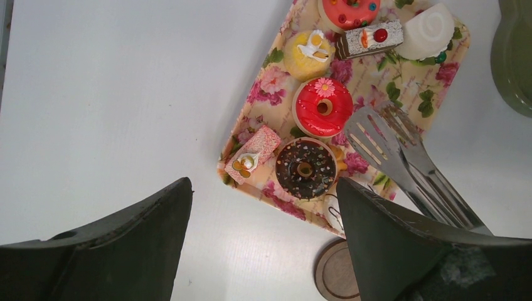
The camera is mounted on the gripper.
Along the image's vertical axis, the chocolate donut at (305, 164) is displaced from the floral tray at (381, 78) in this direction: down.
For horizontal centring in the image, the floral tray at (381, 78) has to move to the left.
Toward the red donut at (322, 103), the chocolate donut at (305, 164) must move in the image in this vertical direction: up.
As the camera sees it, getting the yellow cake at (309, 50) to the chocolate donut at (305, 164) takes a move of 0 centimeters left, 12 centimeters down and 1 centimeter forward.
